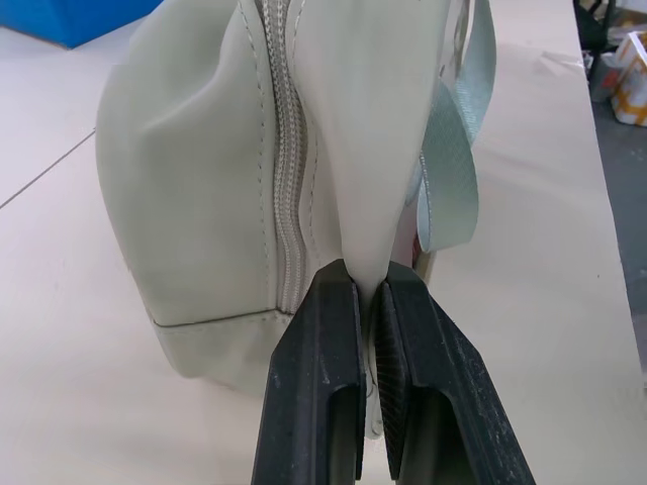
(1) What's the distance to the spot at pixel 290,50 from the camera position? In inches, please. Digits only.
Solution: 3.3
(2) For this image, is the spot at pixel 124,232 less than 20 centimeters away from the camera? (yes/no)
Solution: yes
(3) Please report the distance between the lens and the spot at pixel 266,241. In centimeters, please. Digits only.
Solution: 11.3
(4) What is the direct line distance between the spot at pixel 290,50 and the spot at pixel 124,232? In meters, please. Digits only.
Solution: 0.068
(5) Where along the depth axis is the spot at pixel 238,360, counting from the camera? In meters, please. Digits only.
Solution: 0.143
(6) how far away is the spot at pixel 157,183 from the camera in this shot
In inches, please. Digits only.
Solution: 4.1
